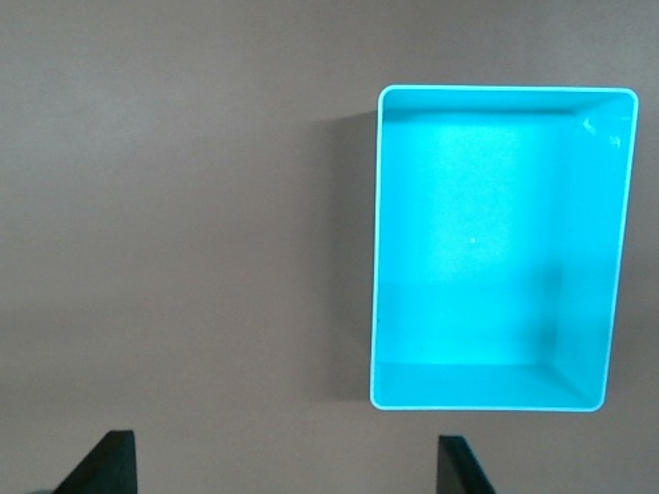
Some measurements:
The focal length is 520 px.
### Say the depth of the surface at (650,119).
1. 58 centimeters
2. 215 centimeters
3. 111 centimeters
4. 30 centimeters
1

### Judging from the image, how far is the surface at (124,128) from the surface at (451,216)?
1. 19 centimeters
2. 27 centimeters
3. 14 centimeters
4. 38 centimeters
4

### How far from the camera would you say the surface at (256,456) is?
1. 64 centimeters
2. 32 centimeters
1

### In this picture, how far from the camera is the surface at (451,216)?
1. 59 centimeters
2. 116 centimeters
1

